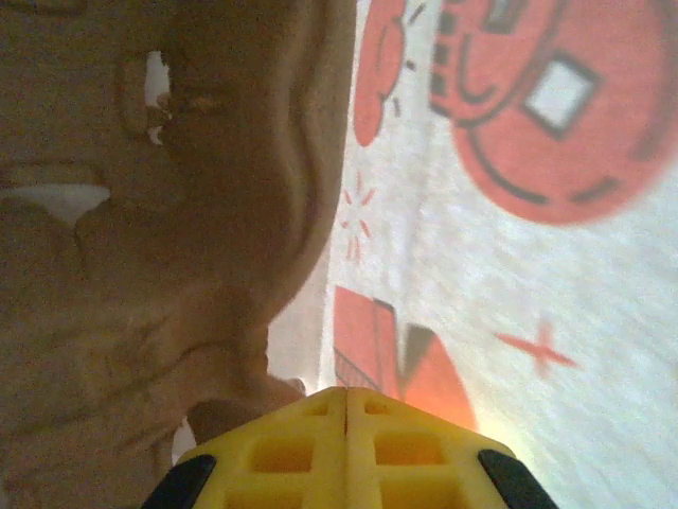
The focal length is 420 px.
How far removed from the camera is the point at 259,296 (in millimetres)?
75

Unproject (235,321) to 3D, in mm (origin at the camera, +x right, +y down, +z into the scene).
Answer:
(-19, 13, 77)

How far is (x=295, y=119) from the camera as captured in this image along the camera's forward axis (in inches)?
2.70

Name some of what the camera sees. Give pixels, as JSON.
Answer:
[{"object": "brown moulded pulp form", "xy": [159, 265]}]

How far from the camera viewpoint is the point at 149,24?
64 mm

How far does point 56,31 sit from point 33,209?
2.7 centimetres

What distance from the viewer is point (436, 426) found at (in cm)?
7.1

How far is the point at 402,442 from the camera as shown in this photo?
0.071 metres

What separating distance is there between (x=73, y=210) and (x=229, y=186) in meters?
0.026

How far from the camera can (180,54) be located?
66 mm

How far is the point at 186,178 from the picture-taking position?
73 mm

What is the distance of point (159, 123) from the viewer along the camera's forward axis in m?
0.070

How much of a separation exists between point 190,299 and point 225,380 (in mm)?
18

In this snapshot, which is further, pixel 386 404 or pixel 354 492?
pixel 386 404

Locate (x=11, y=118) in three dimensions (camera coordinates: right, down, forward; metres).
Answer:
(-0.048, -0.020, 0.061)

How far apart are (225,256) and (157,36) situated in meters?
0.037

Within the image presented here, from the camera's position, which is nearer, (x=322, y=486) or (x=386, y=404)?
(x=322, y=486)
